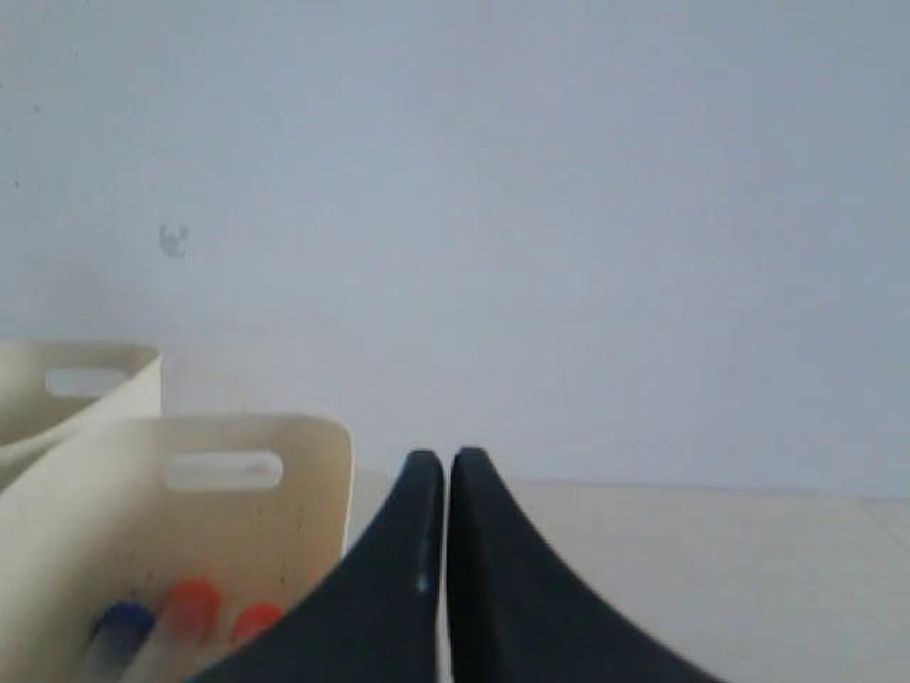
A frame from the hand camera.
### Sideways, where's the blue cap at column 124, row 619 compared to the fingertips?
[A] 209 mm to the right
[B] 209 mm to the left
[B] 209 mm to the left

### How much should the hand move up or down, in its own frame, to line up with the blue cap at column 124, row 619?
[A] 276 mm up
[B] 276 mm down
[B] 276 mm down

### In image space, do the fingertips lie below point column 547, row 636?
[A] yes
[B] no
[B] no

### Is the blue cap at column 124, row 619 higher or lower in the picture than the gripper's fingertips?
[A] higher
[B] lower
[B] lower

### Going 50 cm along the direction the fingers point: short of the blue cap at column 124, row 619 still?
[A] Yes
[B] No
[B] No

